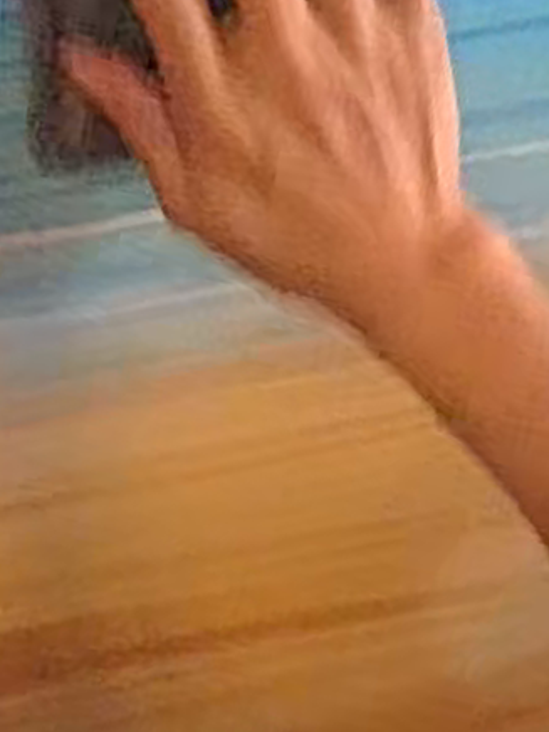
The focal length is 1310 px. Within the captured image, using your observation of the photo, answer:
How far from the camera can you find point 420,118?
16.31 inches

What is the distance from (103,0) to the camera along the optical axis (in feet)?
1.31

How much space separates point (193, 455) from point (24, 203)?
0.19 metres

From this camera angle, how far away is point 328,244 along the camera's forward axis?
41.4 centimetres

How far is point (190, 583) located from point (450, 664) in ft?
0.69

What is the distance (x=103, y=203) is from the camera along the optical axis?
1.578ft

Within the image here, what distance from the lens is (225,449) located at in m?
0.63

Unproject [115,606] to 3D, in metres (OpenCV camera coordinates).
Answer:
(-0.085, 0.130, 0.708)

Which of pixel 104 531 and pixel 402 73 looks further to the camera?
pixel 104 531

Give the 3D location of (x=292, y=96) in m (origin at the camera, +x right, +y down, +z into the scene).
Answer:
(0.006, -0.080, 0.401)

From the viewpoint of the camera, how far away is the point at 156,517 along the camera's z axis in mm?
662

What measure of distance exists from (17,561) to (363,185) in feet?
1.12

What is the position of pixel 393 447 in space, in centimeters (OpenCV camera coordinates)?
(5.7, 3.9, 62.5)

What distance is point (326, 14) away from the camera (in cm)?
39.3

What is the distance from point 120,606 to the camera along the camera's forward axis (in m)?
0.71

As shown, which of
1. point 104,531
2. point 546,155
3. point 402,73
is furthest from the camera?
point 104,531

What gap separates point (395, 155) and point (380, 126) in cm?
1.0

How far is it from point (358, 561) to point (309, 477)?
0.219 feet

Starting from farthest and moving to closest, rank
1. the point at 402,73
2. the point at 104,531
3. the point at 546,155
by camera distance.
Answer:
1. the point at 104,531
2. the point at 546,155
3. the point at 402,73

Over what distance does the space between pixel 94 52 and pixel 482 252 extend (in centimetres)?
13.4

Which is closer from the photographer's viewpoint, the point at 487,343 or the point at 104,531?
the point at 487,343

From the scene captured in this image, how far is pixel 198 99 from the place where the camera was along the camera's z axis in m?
0.40
